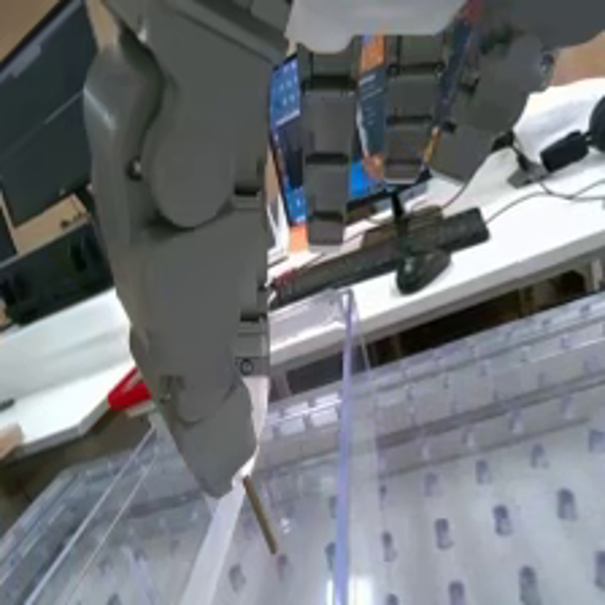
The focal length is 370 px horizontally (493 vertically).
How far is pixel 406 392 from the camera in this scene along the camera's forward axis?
0.835ft

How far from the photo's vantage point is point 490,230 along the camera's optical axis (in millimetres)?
680

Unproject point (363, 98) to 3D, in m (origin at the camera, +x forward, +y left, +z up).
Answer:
(0.886, -0.136, 0.367)

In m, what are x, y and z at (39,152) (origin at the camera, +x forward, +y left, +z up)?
(1.088, 0.793, 0.332)

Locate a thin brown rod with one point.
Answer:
(260,517)

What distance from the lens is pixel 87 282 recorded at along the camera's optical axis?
37.46 inches

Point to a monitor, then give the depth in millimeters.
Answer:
(287,106), 948 millimeters

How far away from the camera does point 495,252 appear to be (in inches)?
23.17

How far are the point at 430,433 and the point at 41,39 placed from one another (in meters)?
1.244

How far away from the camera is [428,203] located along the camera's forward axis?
3.370ft

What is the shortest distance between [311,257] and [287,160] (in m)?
0.223

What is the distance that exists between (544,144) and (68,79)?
1.225 meters

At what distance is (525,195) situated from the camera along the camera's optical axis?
2.542 ft

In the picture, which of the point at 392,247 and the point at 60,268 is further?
the point at 60,268

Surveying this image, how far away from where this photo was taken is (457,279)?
1.833 feet

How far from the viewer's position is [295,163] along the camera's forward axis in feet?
3.149

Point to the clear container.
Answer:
(347,460)

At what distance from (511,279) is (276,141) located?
63.9 centimetres

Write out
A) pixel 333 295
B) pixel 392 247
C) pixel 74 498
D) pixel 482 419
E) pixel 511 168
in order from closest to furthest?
pixel 482 419, pixel 333 295, pixel 74 498, pixel 392 247, pixel 511 168

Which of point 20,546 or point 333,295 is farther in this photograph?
point 20,546
